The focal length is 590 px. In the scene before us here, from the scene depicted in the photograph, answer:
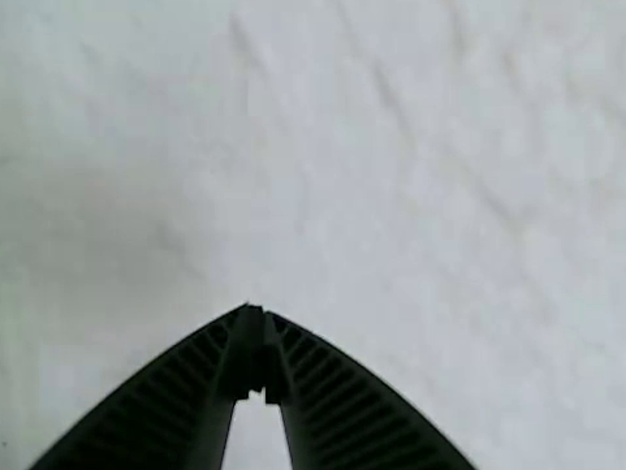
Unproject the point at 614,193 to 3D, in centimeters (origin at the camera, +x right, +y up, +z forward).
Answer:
(8.0, 1.1, 15.9)

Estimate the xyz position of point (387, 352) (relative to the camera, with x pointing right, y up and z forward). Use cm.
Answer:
(2.1, -3.3, 16.5)

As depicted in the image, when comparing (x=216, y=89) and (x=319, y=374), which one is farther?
(x=216, y=89)

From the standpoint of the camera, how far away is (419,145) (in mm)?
157

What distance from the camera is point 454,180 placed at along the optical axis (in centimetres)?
15.8

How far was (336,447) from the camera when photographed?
0.090 m

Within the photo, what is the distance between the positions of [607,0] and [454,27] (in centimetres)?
3.8

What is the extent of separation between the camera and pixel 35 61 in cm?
15.5

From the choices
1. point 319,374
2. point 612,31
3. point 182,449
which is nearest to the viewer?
point 182,449

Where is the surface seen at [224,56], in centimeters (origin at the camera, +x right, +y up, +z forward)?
(-2.3, 4.7, 15.4)

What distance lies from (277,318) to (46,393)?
83 mm

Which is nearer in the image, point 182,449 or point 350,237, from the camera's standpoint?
point 182,449

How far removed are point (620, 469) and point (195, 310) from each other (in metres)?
0.127

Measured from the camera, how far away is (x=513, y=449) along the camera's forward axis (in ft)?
0.552

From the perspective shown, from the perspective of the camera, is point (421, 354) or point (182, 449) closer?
point (182, 449)

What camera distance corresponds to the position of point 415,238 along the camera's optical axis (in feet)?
0.525

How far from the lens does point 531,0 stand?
152 millimetres

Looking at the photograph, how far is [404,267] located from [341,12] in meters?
0.069

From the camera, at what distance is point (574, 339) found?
16.4cm

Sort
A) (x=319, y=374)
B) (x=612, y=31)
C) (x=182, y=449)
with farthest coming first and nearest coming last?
(x=612, y=31) → (x=319, y=374) → (x=182, y=449)

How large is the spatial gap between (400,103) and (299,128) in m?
0.027

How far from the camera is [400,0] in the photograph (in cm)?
15.2

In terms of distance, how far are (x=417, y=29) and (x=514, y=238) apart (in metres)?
0.061
